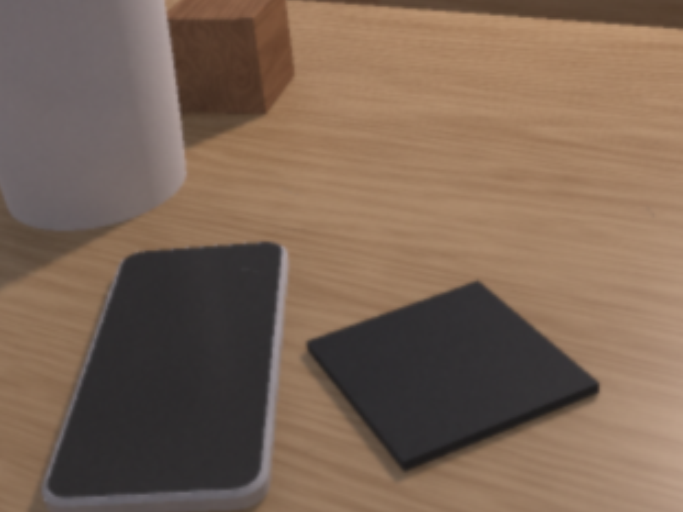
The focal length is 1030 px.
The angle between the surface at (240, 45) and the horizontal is 90 degrees.
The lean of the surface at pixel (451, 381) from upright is 90 degrees.
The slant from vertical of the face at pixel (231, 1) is 90 degrees.
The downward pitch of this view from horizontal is 32 degrees.
